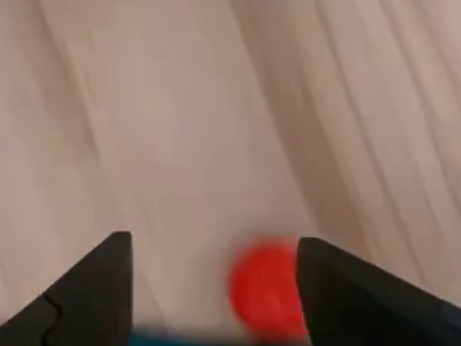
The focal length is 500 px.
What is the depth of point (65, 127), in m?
0.323
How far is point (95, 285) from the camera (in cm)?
7.9
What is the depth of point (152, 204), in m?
0.322
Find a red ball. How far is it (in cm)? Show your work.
Pixel: (264, 296)
Endpoints: (258, 242), (271, 340)
Size in pixels = √((271 - 258)² + (340 - 242)²) = 99 px
Real size ≈ 5.6 cm
Depth = focal length · real size / size in pixels = 500 · 5.6 / 99 = 28.3 cm
